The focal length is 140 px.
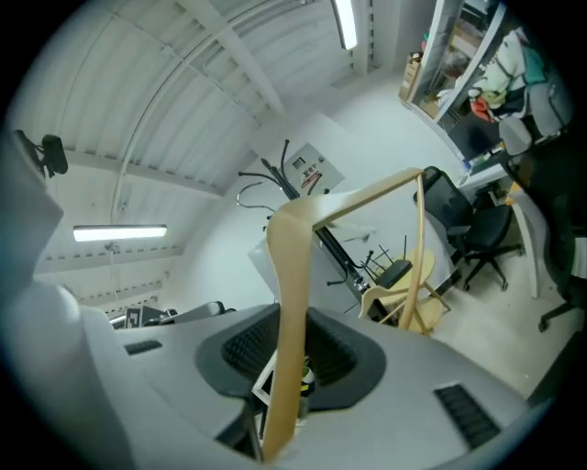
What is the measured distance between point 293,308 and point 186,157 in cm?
204.8

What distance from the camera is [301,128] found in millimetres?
1409

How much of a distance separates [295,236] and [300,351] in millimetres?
94

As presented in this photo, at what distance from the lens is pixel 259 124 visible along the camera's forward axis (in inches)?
62.08

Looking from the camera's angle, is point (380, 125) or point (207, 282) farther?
point (207, 282)

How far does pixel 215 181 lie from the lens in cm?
198.6

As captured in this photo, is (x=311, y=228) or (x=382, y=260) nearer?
(x=311, y=228)

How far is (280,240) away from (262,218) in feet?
5.664

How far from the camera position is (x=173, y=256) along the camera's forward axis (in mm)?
2407

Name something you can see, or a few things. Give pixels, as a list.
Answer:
- rack (315, 229)

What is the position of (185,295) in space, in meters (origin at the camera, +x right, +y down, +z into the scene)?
(-2.444, 1.418, 2.570)

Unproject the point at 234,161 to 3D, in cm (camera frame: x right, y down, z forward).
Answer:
(-89.0, -110.9, 190.1)

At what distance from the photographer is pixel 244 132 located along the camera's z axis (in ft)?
5.210

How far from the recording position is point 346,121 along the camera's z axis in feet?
4.503

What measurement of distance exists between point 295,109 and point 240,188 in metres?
1.325

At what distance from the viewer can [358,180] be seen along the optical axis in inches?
48.32

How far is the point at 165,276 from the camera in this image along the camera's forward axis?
2.907m

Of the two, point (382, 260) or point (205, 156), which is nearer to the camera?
point (382, 260)
